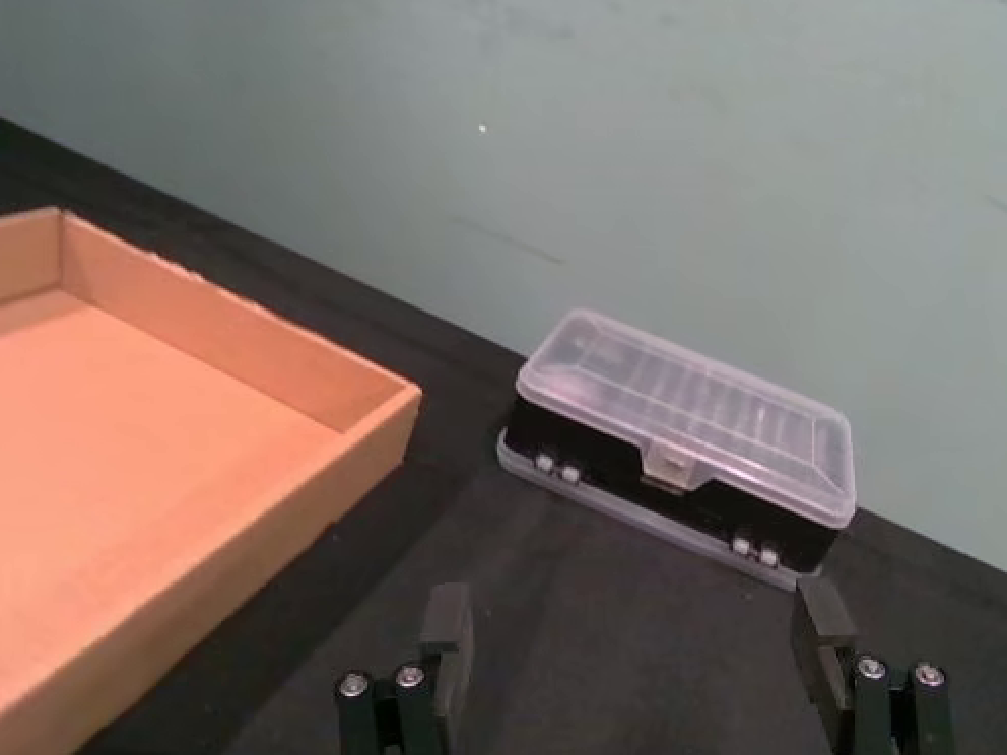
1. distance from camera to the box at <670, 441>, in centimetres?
34.4cm
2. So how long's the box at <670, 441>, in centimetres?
15.2cm
